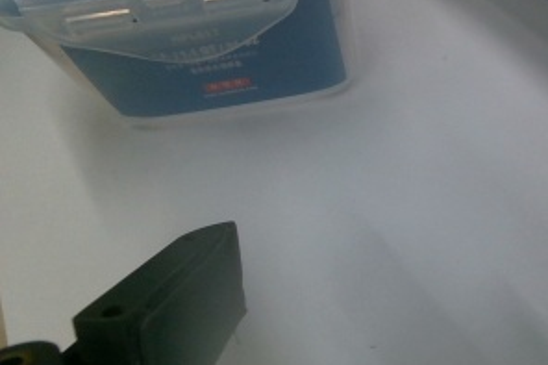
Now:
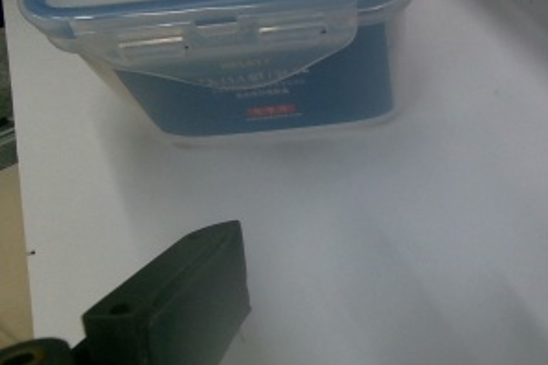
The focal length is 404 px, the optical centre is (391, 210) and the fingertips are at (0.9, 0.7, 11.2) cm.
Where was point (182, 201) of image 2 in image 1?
[152, 190]
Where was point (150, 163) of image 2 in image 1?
[112, 150]
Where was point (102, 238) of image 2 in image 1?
[73, 233]
